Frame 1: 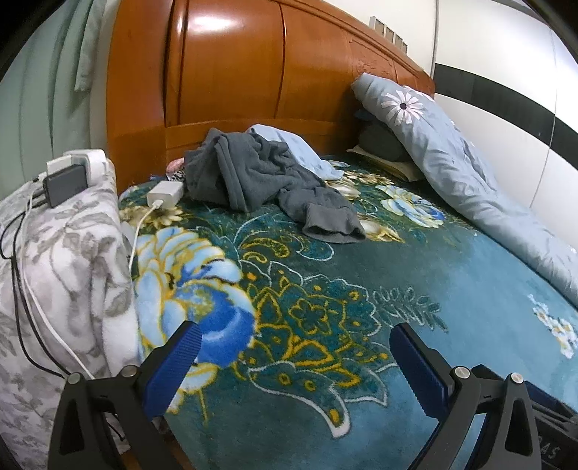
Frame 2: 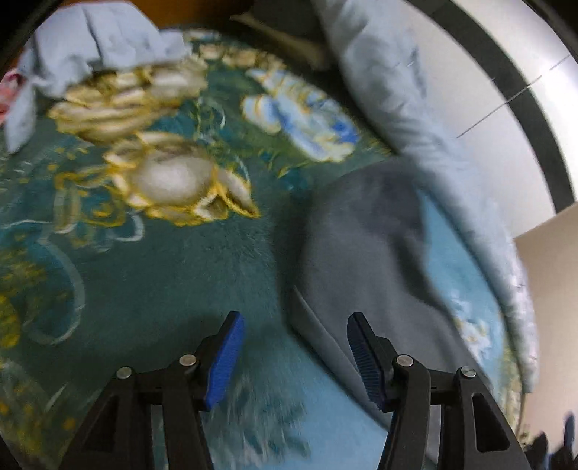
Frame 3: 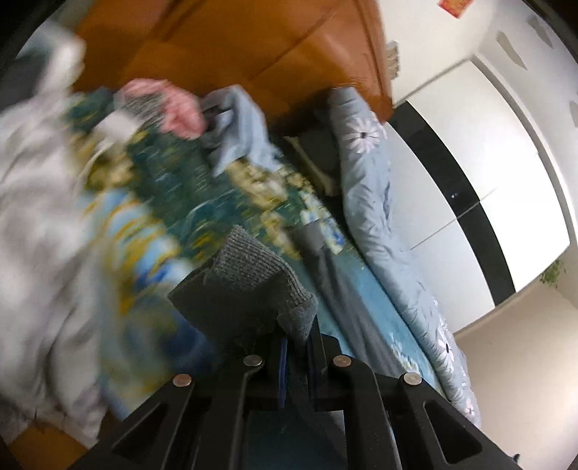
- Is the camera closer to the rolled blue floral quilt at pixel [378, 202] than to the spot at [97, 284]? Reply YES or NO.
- NO
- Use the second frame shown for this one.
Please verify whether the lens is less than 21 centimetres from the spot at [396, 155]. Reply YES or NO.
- NO
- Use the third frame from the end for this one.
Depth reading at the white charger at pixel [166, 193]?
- 30.8 centimetres
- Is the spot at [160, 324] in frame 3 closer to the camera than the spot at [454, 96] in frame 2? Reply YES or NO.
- YES
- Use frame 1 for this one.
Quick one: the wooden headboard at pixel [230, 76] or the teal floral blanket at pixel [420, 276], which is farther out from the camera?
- The wooden headboard
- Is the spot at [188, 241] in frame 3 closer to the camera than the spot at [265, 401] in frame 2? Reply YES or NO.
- NO
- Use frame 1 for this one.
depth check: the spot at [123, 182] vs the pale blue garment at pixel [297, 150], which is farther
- The pale blue garment at pixel [297, 150]
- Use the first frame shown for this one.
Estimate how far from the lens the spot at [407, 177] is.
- 61.2 centimetres
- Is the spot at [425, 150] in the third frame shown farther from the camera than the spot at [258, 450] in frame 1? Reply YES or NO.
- YES
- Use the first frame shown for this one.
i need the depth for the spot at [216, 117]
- 45.8 centimetres
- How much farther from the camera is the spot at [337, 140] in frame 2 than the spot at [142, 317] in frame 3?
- 13.9 centimetres
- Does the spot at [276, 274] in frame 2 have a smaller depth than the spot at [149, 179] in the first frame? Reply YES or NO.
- YES
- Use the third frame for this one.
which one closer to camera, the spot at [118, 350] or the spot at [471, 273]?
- The spot at [118, 350]
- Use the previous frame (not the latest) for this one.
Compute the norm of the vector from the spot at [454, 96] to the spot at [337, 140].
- 132.8 centimetres
